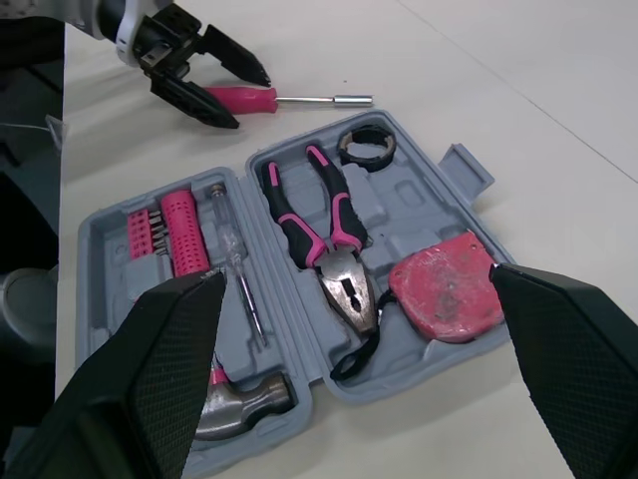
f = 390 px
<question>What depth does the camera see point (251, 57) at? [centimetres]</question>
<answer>Estimated at 37.2 centimetres.</answer>
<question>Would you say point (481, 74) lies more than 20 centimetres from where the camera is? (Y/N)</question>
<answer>Y.</answer>
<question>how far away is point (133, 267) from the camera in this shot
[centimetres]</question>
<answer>That's 25.4 centimetres.</answer>
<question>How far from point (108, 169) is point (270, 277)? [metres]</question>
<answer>I'd say 0.213 metres.</answer>
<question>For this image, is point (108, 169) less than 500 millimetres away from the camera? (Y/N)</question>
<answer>Y.</answer>
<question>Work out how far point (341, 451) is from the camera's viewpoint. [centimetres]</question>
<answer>That's 18.9 centimetres.</answer>
